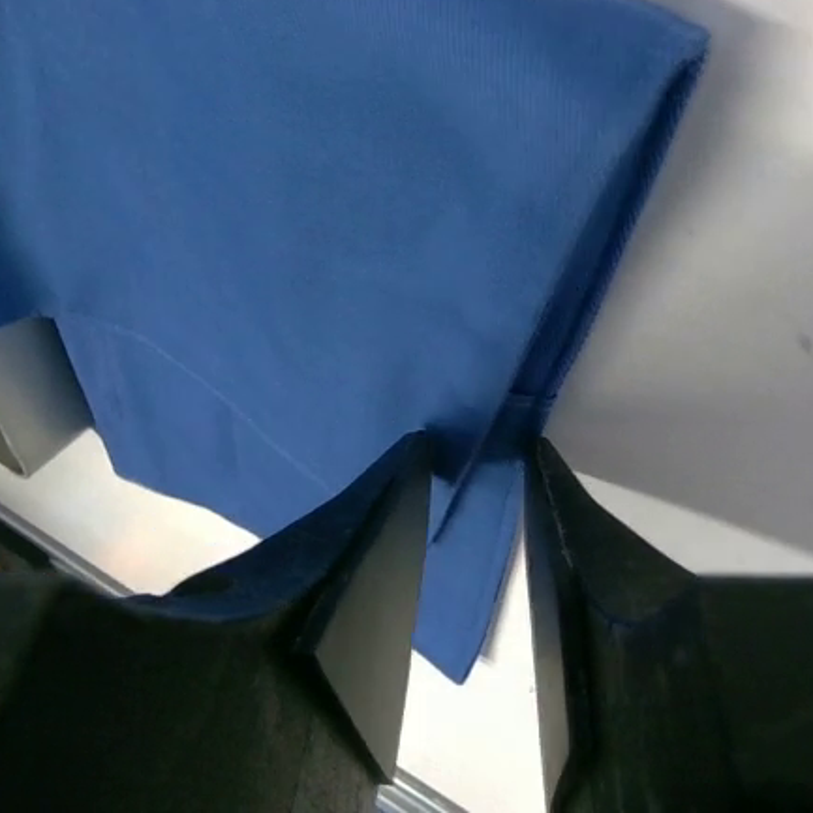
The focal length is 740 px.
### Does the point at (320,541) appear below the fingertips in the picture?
Yes.

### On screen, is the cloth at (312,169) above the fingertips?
Yes.

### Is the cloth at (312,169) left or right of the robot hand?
For the cloth, it's left.

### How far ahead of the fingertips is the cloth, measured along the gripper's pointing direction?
About 1 inch.

